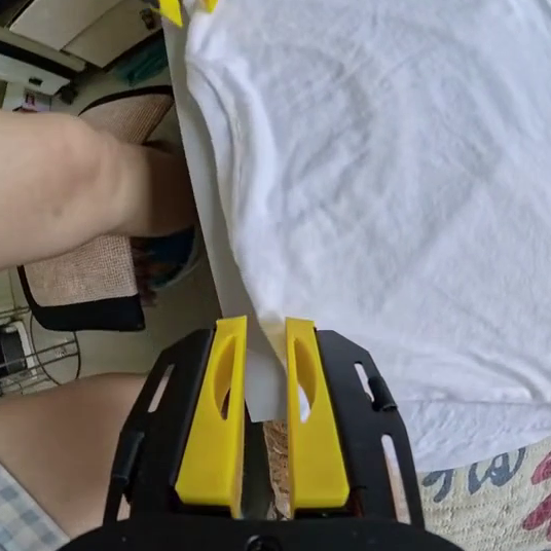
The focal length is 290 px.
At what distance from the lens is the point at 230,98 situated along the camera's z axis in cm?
23.2

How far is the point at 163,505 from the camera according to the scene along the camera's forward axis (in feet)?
0.15

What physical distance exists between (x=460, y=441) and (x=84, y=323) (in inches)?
24.06

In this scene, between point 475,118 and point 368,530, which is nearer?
point 368,530

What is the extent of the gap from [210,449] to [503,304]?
0.759ft

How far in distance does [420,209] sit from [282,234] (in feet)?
0.35

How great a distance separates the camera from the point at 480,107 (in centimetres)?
18.1

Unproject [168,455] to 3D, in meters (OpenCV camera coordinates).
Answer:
(-0.027, 0.044, 0.059)

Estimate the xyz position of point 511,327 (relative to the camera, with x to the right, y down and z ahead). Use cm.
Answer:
(18.9, 3.2, 18.3)

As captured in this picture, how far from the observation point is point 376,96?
20.2 cm

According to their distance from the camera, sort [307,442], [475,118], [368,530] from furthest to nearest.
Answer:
[475,118] > [307,442] > [368,530]

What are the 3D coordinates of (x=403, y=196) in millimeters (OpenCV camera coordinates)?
(94, -61, 202)

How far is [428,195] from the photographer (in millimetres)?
197

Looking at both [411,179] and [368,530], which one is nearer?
[368,530]

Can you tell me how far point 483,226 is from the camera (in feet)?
0.61

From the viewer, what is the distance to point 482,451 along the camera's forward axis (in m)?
0.20

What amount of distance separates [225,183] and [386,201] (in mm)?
125

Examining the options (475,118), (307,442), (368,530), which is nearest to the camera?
(368,530)

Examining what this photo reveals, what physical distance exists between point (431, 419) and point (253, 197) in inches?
9.31

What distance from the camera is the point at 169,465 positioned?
2.22 inches

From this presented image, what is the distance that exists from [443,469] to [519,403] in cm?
9.4

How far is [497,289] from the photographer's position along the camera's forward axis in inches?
7.32

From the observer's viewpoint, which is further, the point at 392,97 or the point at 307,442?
the point at 392,97
